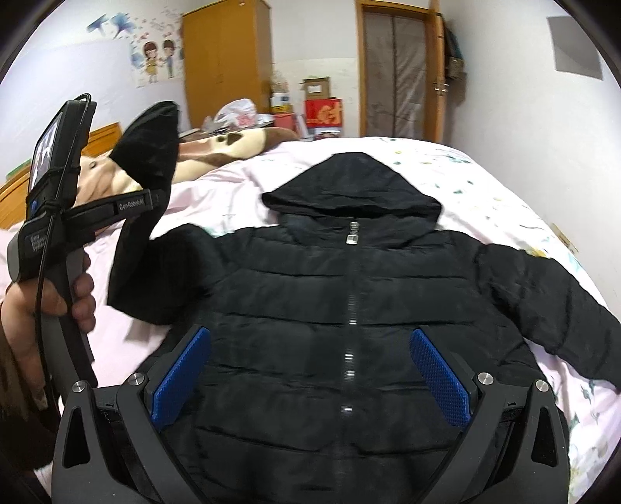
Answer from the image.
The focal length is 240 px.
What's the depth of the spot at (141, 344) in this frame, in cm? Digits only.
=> 26.5
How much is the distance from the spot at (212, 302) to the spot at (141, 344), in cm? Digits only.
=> 13.6
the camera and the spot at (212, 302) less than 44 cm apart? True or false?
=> True.
